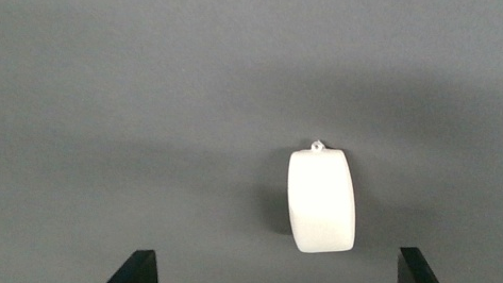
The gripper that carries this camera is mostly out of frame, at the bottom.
gripper tip distance to the bun near column 322, row 202	7.1 cm
